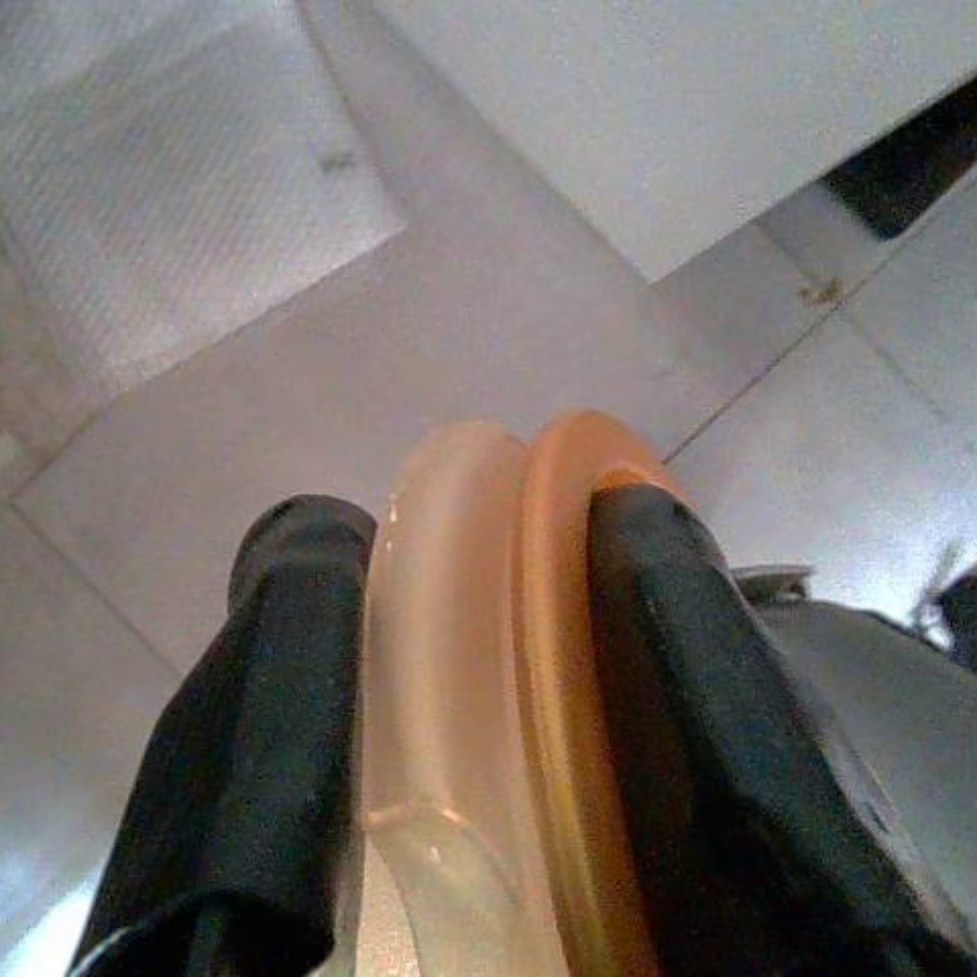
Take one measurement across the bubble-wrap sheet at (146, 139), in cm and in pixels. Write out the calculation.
True span: about 25.8 cm
Endpoints: (5, 220), (309, 47)
Apparent span = sqrt((309 - 5)^2 + (220 - 47)^2) = 350 px
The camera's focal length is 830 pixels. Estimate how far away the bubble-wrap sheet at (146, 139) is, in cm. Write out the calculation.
Depth = focal length * true span / apparent span = 830 * 25.8 / 350 = 61.2 cm
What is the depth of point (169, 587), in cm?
64.5
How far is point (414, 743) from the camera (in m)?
0.066
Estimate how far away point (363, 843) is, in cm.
6.4
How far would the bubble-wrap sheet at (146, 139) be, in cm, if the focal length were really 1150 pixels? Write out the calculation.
Depth = focal length * true span / apparent span = 1150 * 25.8 / 350 = 84.8 cm
